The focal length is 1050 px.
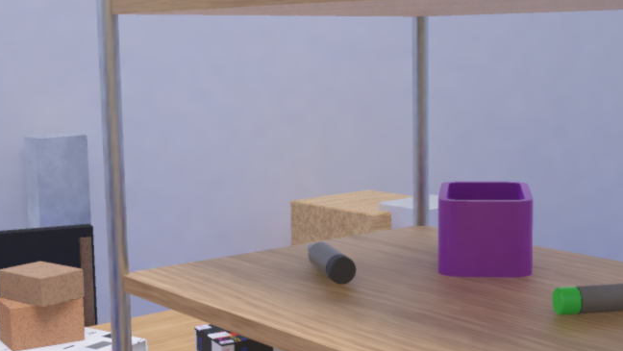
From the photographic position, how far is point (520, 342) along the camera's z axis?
0.563 meters

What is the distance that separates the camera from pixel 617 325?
59.3 centimetres

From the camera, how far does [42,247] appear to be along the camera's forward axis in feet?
8.313

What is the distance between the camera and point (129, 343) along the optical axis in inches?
29.80

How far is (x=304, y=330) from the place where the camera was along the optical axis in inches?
23.53

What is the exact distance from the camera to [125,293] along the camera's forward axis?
751 millimetres

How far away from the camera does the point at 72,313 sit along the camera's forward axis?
3.521 feet

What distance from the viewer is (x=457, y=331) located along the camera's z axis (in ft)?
1.930

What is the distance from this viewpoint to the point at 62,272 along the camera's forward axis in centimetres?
106.1
